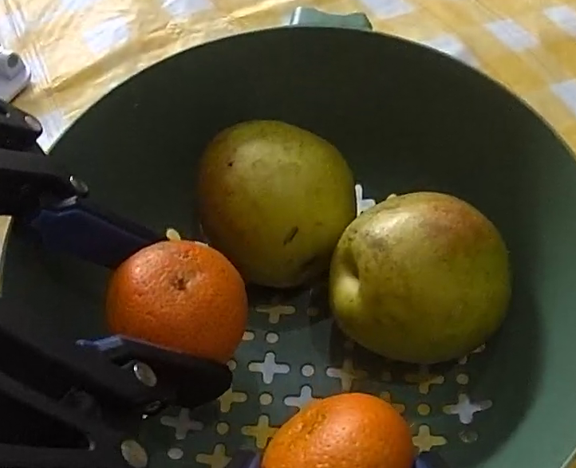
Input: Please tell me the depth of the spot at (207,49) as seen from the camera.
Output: roughly 23.1 cm
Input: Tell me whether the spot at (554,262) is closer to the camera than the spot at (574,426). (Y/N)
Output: N
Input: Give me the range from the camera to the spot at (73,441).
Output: roughly 11.0 cm
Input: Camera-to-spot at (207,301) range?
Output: roughly 18.2 cm
